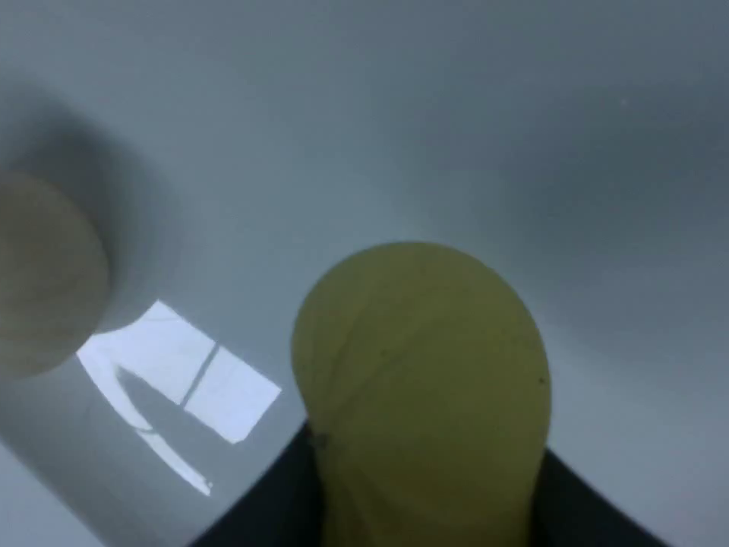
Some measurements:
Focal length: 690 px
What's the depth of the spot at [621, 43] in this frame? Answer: About 0.163 meters
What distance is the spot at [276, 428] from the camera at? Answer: About 0.210 meters
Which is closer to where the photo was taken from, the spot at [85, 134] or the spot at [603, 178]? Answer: The spot at [603, 178]
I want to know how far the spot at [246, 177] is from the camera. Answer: About 0.190 meters
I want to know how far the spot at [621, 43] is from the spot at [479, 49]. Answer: About 0.033 meters
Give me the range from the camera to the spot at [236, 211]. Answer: About 0.193 meters
